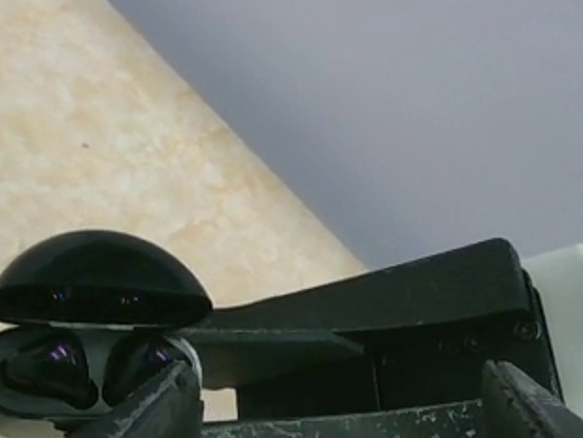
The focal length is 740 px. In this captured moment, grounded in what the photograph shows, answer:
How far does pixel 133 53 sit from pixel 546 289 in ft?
1.944

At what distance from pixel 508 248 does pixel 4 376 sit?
0.132 metres

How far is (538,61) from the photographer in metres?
0.640

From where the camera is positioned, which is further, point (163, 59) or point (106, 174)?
point (163, 59)

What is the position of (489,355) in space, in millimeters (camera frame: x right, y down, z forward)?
(56, 38, 202)

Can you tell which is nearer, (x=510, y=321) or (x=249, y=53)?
(x=510, y=321)

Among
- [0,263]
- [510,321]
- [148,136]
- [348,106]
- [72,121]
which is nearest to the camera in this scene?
[510,321]

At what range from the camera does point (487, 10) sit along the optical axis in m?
0.647

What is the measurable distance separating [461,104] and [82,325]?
579mm

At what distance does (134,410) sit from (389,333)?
10.1cm

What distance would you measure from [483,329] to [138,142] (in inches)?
19.33

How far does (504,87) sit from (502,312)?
1.655 feet

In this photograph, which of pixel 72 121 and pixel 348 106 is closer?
pixel 72 121

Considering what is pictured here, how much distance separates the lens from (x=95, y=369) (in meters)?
0.156

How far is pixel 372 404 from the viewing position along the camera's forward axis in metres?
0.211

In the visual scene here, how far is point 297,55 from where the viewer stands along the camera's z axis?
0.746 m

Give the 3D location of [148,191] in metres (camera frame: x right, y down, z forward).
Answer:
(-0.117, -0.021, 0.617)

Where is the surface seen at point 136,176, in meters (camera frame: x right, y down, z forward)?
(-0.126, -0.034, 0.622)

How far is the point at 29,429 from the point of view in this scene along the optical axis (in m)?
0.155

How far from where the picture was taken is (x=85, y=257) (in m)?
0.155

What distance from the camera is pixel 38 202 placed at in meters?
0.544

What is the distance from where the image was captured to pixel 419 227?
2.450 feet

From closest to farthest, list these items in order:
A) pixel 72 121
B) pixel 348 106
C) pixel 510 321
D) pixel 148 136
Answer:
pixel 510 321, pixel 72 121, pixel 148 136, pixel 348 106
